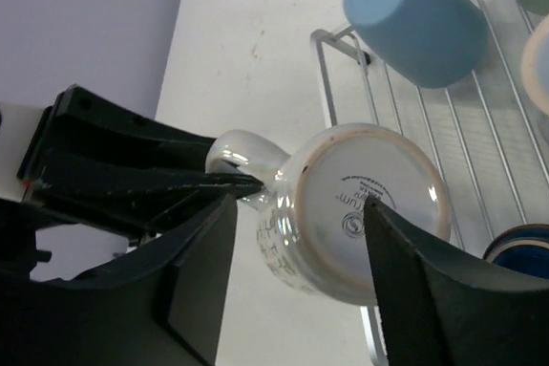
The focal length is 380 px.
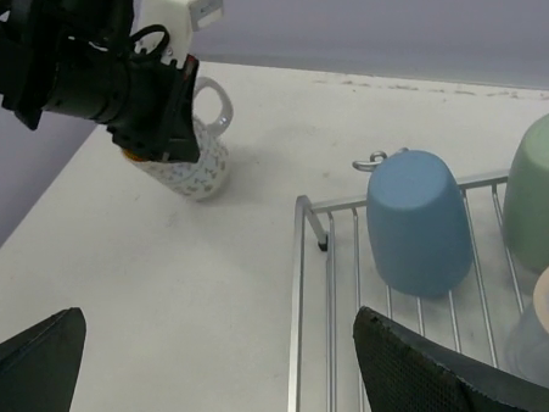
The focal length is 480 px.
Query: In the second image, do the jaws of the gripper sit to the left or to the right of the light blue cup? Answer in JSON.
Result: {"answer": "left"}
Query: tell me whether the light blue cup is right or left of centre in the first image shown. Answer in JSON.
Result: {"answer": "right"}
